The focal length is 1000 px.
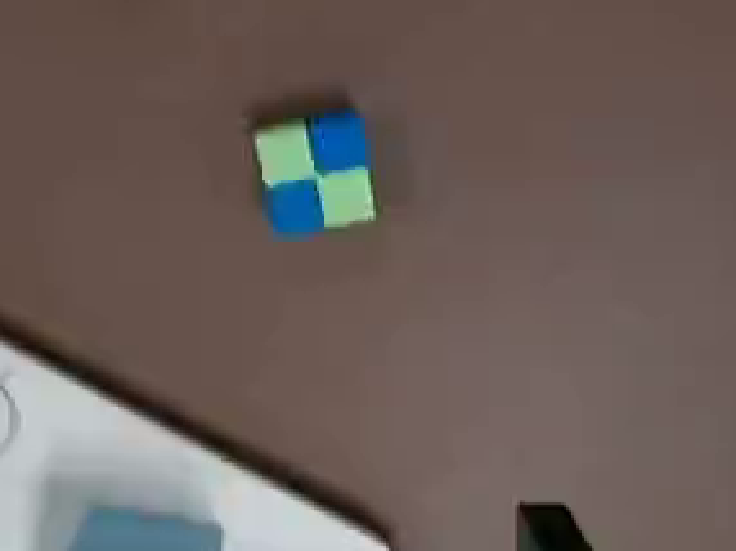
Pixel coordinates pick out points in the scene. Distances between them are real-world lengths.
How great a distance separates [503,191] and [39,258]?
0.190 meters

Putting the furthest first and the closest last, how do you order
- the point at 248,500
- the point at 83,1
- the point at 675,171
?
the point at 248,500, the point at 675,171, the point at 83,1

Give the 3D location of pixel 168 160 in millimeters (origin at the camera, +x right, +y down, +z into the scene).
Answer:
(-80, -46, 393)

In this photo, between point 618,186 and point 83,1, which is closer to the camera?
point 83,1

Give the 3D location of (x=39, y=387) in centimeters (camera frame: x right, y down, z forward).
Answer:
(-13.8, 4.7, 41.5)

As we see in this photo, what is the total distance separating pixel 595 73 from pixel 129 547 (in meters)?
0.267

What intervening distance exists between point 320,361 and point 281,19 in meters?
0.141

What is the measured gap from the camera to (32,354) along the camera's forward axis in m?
0.412

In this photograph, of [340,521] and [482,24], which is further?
[340,521]

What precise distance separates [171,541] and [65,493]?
51 millimetres

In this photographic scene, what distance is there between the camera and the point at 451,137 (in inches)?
15.63

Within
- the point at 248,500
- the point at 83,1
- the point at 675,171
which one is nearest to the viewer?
the point at 83,1

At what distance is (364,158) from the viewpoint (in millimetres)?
376

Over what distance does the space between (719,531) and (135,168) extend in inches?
11.41

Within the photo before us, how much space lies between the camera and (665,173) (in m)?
0.406

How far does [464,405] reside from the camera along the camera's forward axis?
428mm

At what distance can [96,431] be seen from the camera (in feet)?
1.383

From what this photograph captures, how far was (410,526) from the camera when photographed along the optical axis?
0.442 metres

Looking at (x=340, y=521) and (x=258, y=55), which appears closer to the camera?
(x=258, y=55)

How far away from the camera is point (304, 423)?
0.426 meters

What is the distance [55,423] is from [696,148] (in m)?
0.286

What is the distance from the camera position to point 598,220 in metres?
0.409

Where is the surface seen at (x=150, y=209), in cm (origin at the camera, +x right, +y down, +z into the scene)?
(-8.8, -2.7, 39.8)
